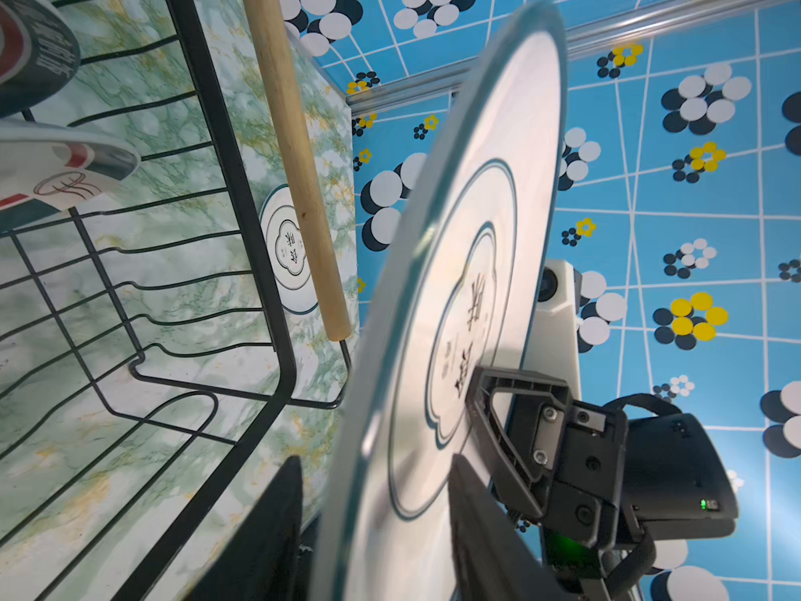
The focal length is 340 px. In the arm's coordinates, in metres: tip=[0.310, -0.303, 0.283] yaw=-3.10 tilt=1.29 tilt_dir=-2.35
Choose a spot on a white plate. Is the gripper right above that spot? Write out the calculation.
White plate: pixel (24, 61)
Where the gripper would land: (371, 473)
Gap right in the image: about -0.036 m
Gap up in the image: about 0.156 m
Image right, in the arm's axes = (cos(yaw), sin(yaw)) = (cos(-3.10), sin(-3.10)) = (-0.999, -0.042)
Image up, in the arm's axes = (-sin(yaw), cos(yaw)) = (0.042, -0.999)
Move = gap right * image right + gap up * image up = -0.036 * (-0.999, -0.042) + 0.156 * (0.042, -0.999) = (0.043, -0.154) m
Goal = tip + move = (0.310, -0.303) + (0.043, -0.154) = (0.353, -0.457) m
Length of the move = sqrt(0.043^2 + (-0.154)^2) = 0.160 m
Lined up (within 0.02 m)? 0.160 >= 0.02, so no
